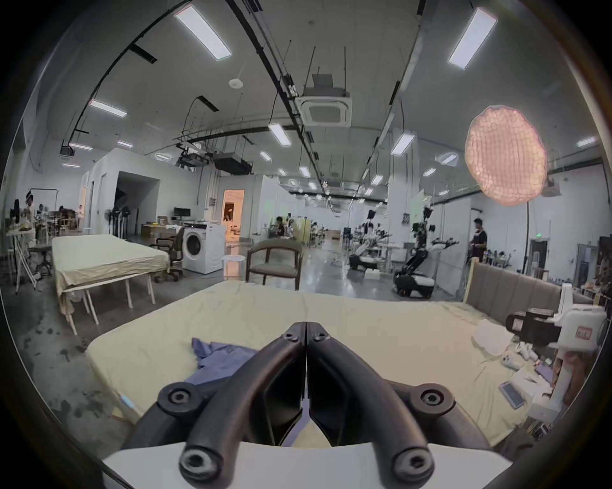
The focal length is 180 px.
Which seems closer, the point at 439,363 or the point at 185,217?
the point at 439,363

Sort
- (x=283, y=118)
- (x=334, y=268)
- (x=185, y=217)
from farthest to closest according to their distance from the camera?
(x=185, y=217) → (x=283, y=118) → (x=334, y=268)

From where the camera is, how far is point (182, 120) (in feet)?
17.292

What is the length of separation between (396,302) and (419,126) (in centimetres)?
688.3

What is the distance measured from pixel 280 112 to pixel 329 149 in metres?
3.236

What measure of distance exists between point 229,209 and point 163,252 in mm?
6994

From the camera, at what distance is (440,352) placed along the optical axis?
54.5 cm

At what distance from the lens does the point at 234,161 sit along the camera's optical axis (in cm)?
628.0

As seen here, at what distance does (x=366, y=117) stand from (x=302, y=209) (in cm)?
488.7

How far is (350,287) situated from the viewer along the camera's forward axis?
10.076 ft

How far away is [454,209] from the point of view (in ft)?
8.623

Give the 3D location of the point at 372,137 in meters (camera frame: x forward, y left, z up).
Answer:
(6.178, -2.683, 4.384)

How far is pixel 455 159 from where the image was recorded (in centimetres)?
565.4

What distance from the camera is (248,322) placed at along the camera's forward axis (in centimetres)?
75.5

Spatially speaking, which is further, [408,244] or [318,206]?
[318,206]

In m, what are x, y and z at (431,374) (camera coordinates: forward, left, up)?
(0.429, -0.447, -0.465)

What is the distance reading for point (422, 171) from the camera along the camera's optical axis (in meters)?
7.141

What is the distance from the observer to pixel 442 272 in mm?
2925

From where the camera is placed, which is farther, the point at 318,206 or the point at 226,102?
the point at 318,206

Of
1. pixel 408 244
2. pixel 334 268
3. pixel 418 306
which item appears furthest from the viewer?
pixel 334 268

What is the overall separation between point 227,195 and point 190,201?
1.776 metres

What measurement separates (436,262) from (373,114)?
5.146 m

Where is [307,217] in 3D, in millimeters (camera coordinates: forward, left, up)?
(8207, -39, 1270)
